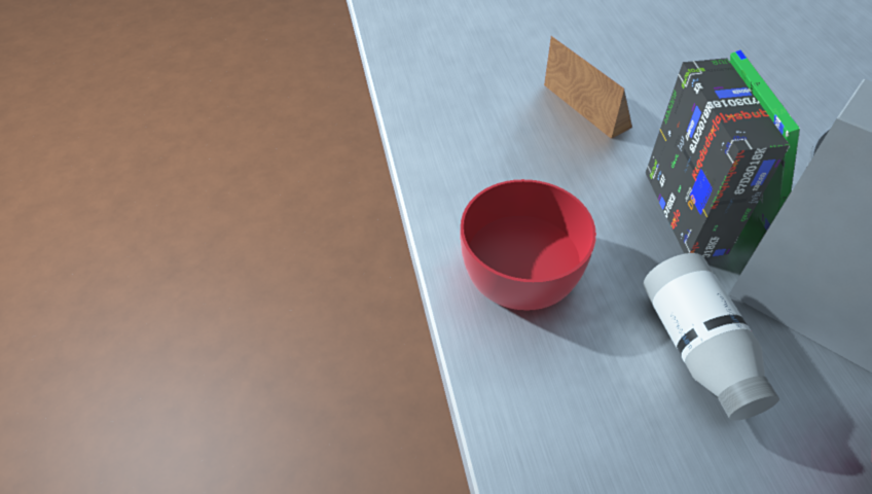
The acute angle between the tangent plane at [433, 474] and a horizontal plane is 0 degrees.
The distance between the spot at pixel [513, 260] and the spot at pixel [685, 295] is 12.0 cm.
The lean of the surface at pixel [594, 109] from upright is 0 degrees.
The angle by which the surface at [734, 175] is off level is 90 degrees.
